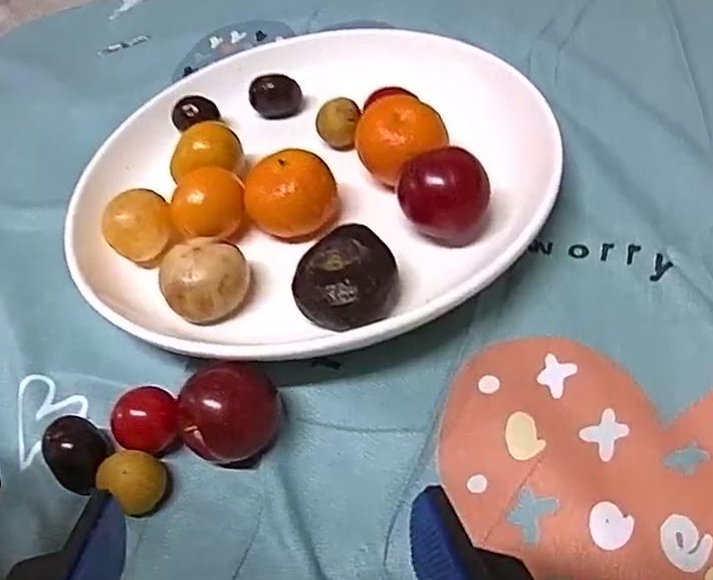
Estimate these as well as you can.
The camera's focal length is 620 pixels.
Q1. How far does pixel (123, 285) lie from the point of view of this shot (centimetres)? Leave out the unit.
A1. 28.4

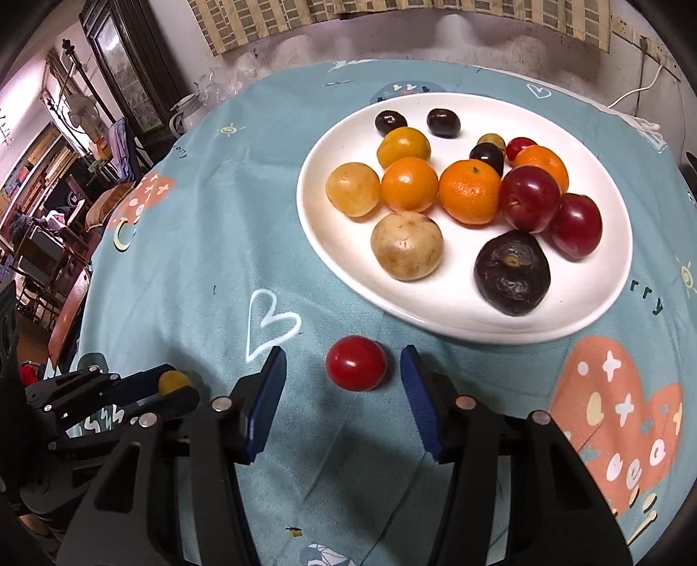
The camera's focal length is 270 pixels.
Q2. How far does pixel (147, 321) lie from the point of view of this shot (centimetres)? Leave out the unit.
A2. 19.5

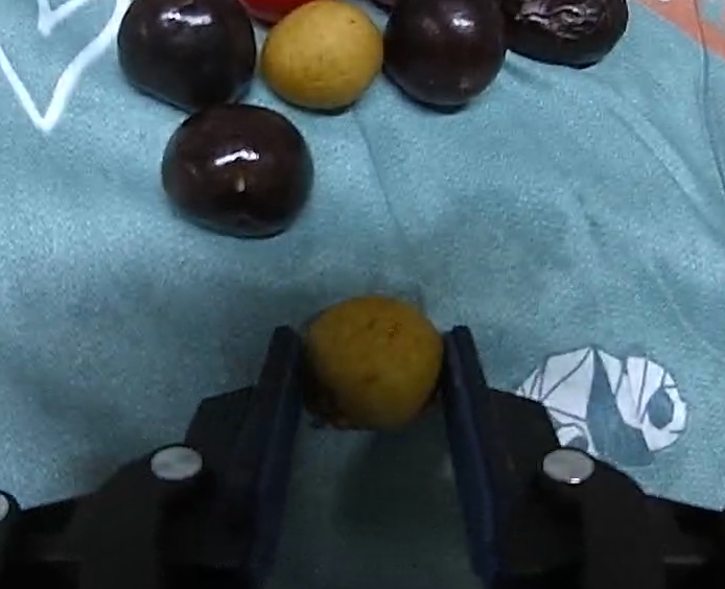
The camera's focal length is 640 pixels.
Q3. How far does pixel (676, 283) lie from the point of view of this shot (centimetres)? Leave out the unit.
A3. 15.3

